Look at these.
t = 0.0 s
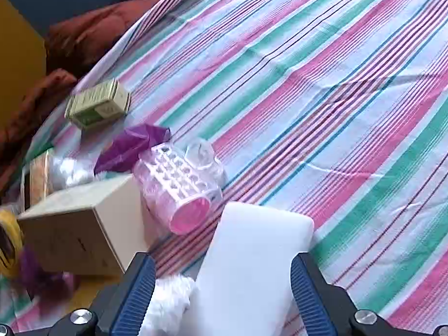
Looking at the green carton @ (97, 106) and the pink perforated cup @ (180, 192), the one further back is the green carton.
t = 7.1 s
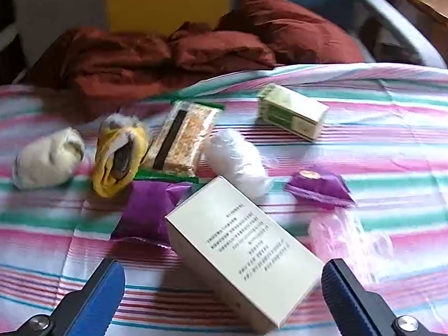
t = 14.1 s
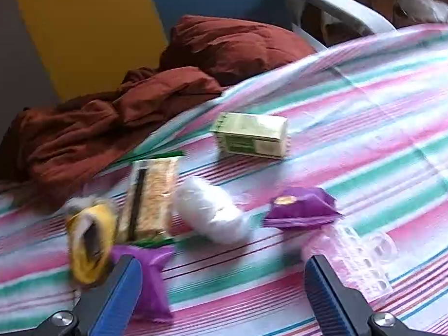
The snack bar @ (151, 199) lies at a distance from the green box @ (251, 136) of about 11 cm.
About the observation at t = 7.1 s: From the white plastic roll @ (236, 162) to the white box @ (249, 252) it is 10 cm.
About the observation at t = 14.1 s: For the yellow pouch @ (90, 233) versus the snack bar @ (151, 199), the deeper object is the snack bar.
